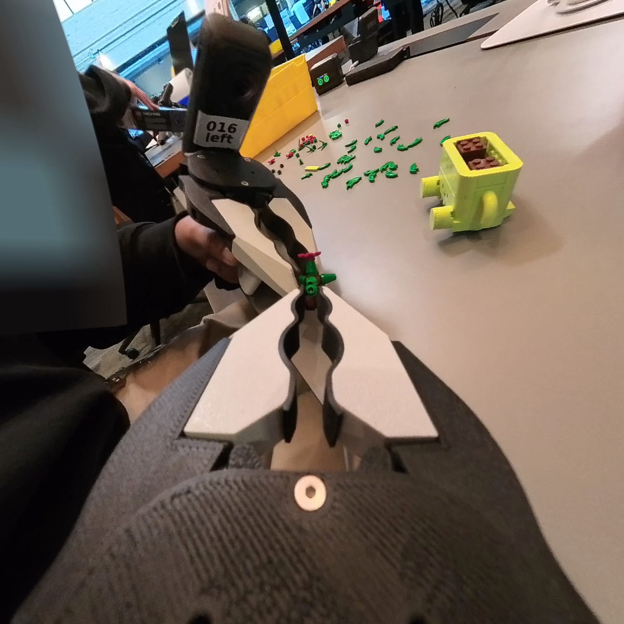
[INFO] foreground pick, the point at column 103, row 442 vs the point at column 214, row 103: The point at column 214, row 103.
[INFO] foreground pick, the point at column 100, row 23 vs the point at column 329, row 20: The point at column 329, row 20.
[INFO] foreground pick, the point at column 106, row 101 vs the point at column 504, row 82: The point at column 504, row 82.
